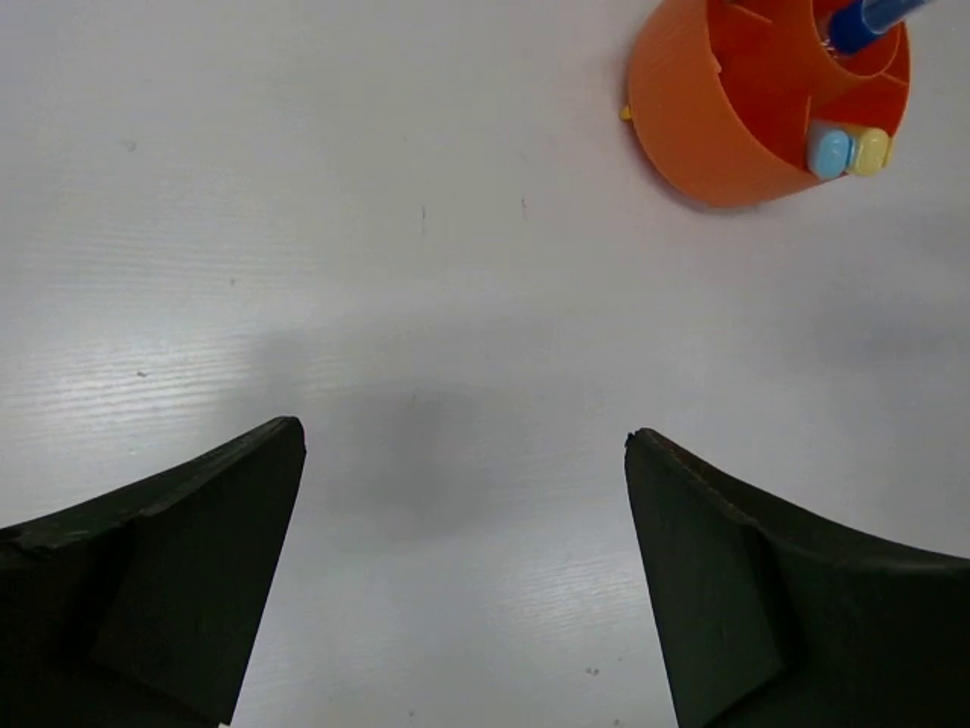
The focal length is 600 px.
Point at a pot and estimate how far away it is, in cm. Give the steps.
Position in the image: (713, 122)
Edge pixels: (628, 103), (907, 103)
Span in pixels = 907 − 628 = 279 px
Physical span ≈ 16.2 cm
Distance = focal length × physical span ÷ span in pixels = 600 × 16.2 ÷ 279 = 34.8 cm
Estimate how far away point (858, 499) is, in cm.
45.8
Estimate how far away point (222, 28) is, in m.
0.312
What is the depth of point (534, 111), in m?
0.372
